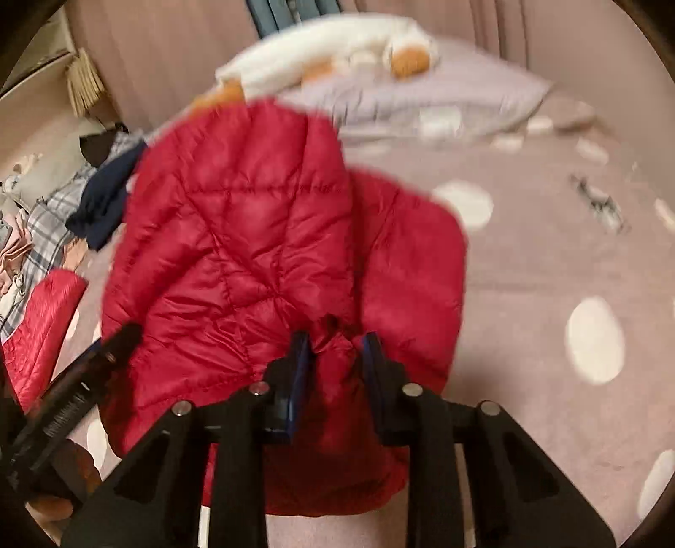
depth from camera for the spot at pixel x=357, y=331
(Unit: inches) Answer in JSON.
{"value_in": 4.9}
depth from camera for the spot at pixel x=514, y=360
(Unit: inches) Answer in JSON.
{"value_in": 5.3}
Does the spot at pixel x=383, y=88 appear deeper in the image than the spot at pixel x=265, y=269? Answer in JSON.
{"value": true}
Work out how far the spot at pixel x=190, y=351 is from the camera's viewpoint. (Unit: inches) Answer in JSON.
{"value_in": 4.7}
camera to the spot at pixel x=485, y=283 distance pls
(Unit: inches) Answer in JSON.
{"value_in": 6.7}
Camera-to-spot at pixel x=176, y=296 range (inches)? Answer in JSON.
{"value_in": 5.0}
